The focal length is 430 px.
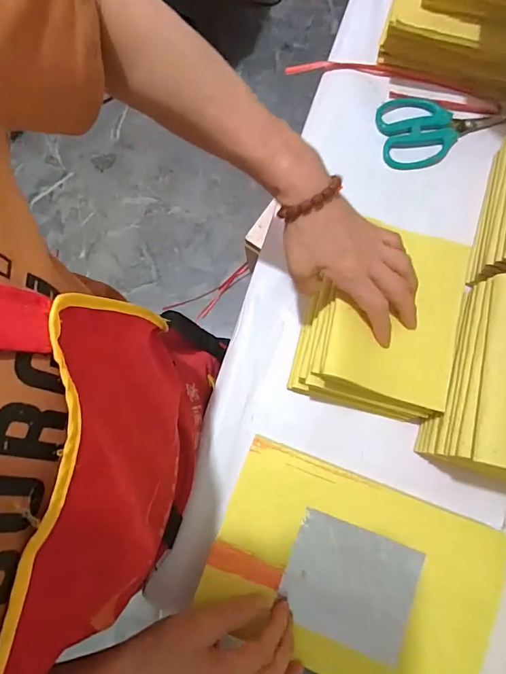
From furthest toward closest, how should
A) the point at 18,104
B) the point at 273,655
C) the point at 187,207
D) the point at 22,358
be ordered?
1. the point at 187,207
2. the point at 273,655
3. the point at 18,104
4. the point at 22,358

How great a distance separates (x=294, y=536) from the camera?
367 millimetres

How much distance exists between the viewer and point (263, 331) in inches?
17.72

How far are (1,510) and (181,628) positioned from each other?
0.23m

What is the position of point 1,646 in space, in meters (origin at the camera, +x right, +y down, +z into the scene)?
(-0.096, 0.119, 0.164)

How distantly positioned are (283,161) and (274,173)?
0.034ft

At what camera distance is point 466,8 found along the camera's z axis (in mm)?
426

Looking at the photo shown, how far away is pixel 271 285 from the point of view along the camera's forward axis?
454 mm

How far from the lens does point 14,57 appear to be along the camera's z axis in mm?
186

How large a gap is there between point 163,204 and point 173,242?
15.0 cm

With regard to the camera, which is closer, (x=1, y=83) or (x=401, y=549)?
(x=1, y=83)

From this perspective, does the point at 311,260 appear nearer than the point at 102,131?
Yes

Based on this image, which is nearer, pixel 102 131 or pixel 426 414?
pixel 426 414

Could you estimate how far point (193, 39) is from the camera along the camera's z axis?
290mm

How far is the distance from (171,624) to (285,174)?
352 mm

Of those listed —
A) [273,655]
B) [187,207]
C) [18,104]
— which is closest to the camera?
[18,104]

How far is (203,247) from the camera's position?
142.1 centimetres

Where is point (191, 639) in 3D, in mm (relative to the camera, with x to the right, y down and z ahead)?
(-46, 227, 322)

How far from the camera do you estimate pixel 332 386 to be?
14.99 inches

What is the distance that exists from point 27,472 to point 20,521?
19mm

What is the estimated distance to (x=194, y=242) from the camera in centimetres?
142.4

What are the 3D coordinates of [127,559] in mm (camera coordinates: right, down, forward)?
(-73, 129, 250)

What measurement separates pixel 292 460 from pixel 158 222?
1221 millimetres
